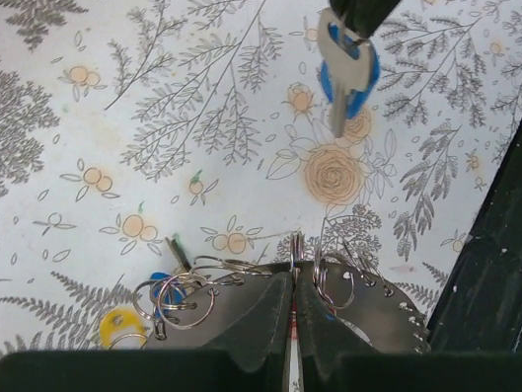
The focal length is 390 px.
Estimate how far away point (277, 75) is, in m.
0.254
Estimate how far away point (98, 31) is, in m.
0.229
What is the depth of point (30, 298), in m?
0.209
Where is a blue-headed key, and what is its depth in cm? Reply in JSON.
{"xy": [349, 72], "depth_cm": 11.7}
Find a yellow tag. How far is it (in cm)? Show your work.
Position in the image: (119, 321)
Endpoints: (99, 332), (139, 317)
Span in pixels = √((139 − 99)² + (332 − 317)²) = 43 px
Actual span ≈ 2.3 cm
Depth = focal length × actual span / span in pixels = 390 × 2.3 / 43 = 20.9 cm
